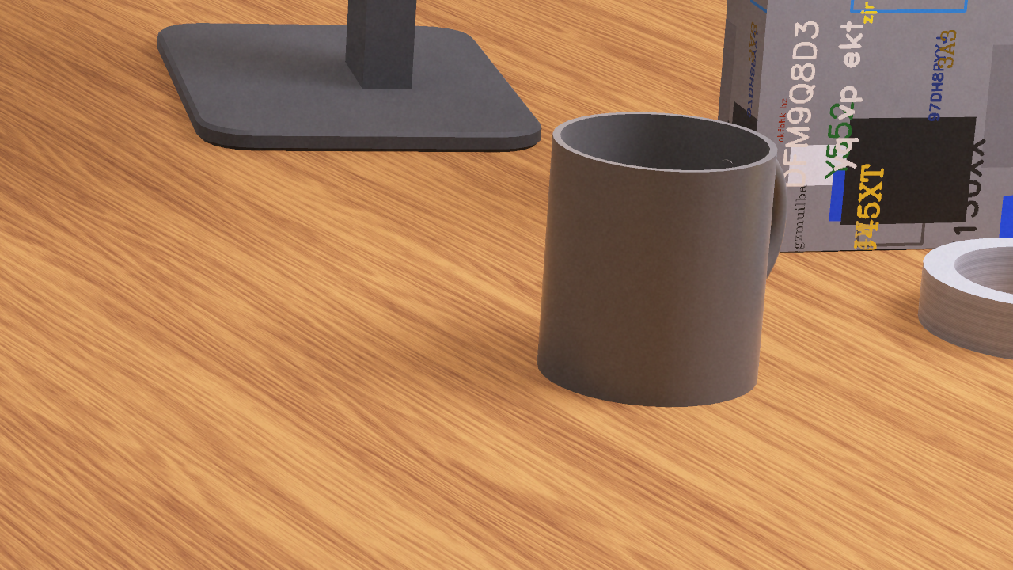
Between the point at column 611, row 61 and the point at column 43, row 532, the one closer to the camera is the point at column 43, row 532.
Comparing the monitor @ column 345, row 85 with the mug @ column 658, row 257, the object at greater depth is the monitor.
The point at column 749, row 194 sits 4.7 feet from the camera.
A straight line from the point at column 820, row 368 to the monitor @ column 345, row 85 would be 1.4 feet long.
